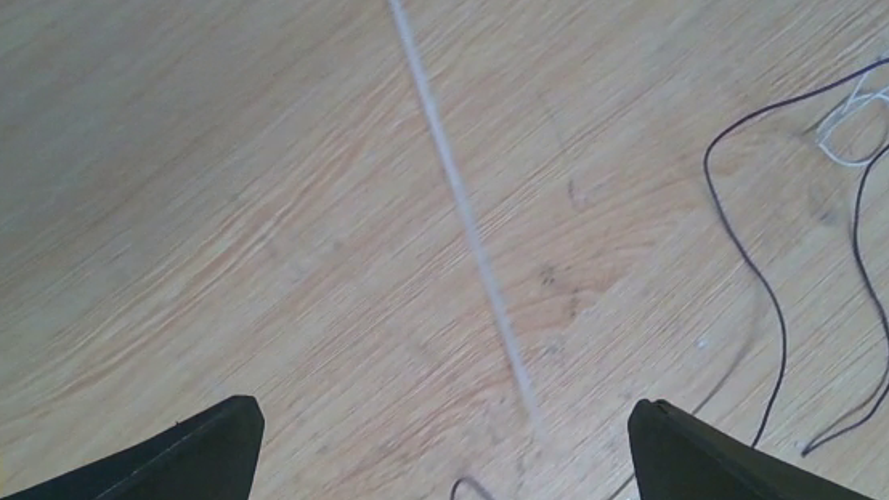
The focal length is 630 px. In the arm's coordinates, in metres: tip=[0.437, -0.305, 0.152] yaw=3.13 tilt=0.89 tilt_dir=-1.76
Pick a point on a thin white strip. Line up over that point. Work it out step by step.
Thin white strip: pixel (430, 103)
Going straight down, the gripper lands at: (362, 383)
Offset right in the image ≈ 0.032 m
Offset up in the image ≈ 0.130 m
Image right, in the arm's axes = (cos(yaw), sin(yaw)) = (cos(3.13), sin(3.13)) = (-1.000, 0.012)
Image up, in the arm's axes = (-sin(yaw), cos(yaw)) = (-0.012, -1.000)
Move = offset right × image right + offset up × image up = 0.032 × (-1.000, 0.012) + 0.130 × (-0.012, -1.000) = (-0.034, -0.130) m
Goal = tip + move = (0.437, -0.305) + (-0.034, -0.130) = (0.403, -0.435) m
Length of the move = √((-0.034)² + (-0.130)²) = 0.134 m
Lined up to begin with (within 0.02 m)? 0.134 ≥ 0.02, so no
